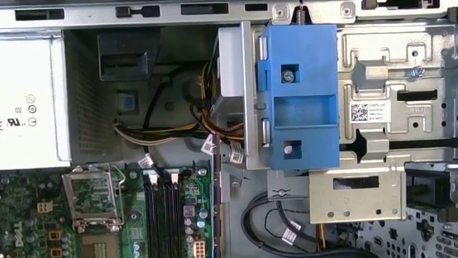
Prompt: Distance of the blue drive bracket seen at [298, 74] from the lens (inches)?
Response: About 7.3 in

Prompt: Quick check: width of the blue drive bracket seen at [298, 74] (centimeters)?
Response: About 4.1 cm

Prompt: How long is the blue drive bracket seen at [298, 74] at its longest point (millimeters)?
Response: About 81 mm

